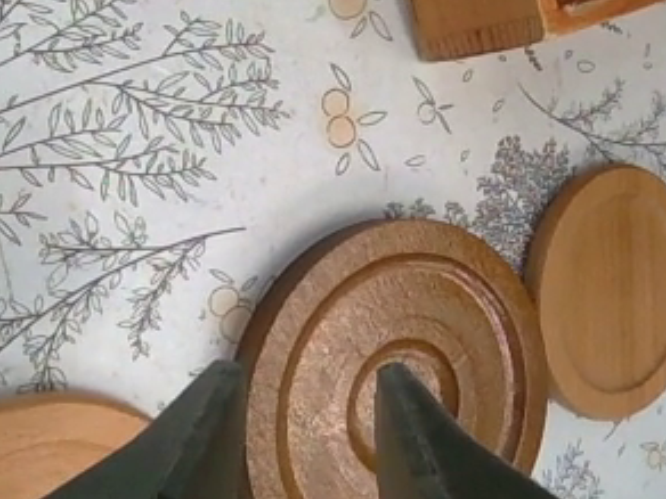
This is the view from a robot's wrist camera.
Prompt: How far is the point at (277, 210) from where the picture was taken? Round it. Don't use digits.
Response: Twenty-four centimetres.

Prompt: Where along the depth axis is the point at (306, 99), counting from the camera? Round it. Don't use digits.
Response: Twenty-four centimetres.

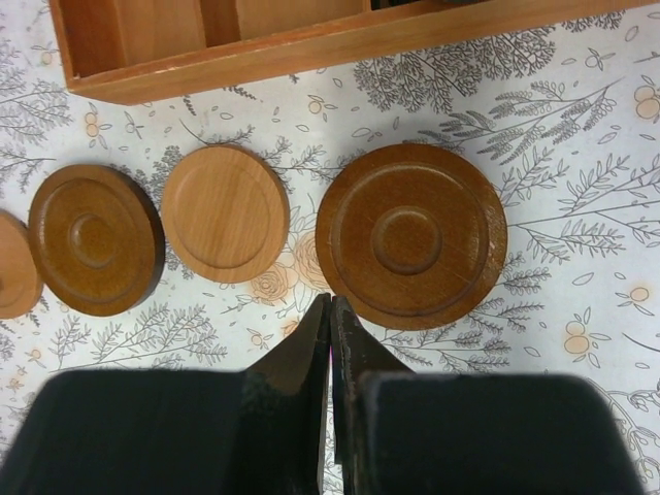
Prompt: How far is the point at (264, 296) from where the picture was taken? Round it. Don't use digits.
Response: Twenty-seven centimetres.

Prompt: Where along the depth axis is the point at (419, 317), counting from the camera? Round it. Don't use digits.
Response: Twenty-four centimetres.

